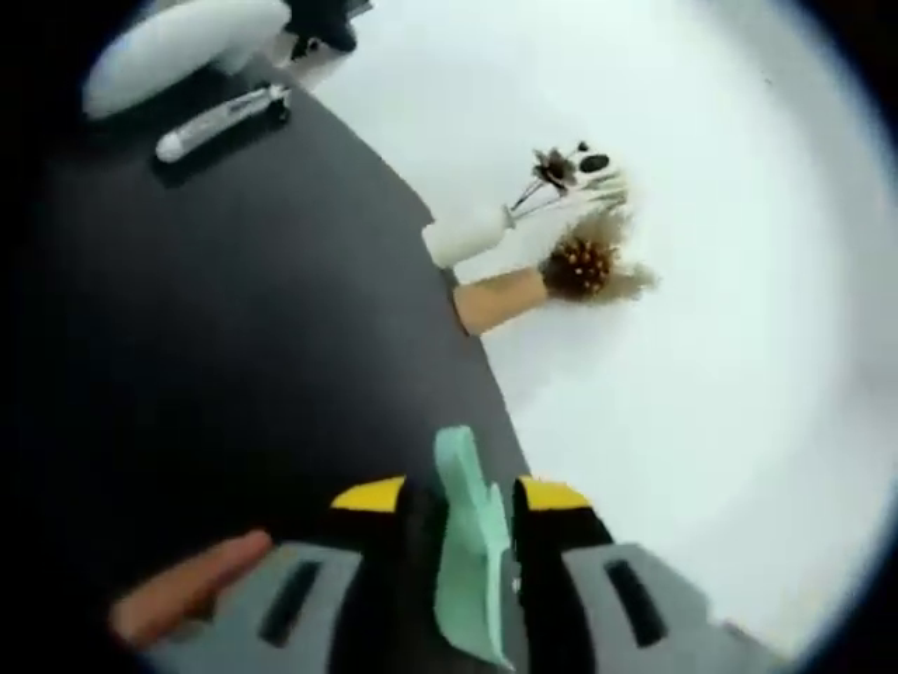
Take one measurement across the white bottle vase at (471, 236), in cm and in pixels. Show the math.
Actual size ~ 5.9 cm
Edge pixels: (462, 217), (479, 253)
Size in the image = sqrt((479 - 462)**2 + (253 - 217)**2) = 40 px
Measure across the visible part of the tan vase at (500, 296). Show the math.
Actual size ~ 6.8 cm
Edge pixels: (491, 277), (510, 317)
Size in the image = sqrt((510 - 491)**2 + (317 - 277)**2) = 44 px
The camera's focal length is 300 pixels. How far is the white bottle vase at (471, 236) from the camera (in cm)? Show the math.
Distance = focal length * actual size / size in the image = 300 * 5.9 / 40 = 44.2 cm
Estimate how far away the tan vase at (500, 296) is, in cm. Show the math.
Distance = focal length * actual size / size in the image = 300 * 6.8 / 44 = 46.4 cm
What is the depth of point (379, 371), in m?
0.161
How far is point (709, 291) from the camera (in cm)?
49.6
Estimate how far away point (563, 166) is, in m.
0.324
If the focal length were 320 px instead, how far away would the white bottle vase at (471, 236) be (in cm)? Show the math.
Distance = focal length * actual size / size in the image = 320 * 5.9 / 40 = 47.2 cm
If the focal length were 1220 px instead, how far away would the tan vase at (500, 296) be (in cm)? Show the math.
Distance = focal length * actual size / size in the image = 1220 * 6.8 / 44 = 188.5 cm
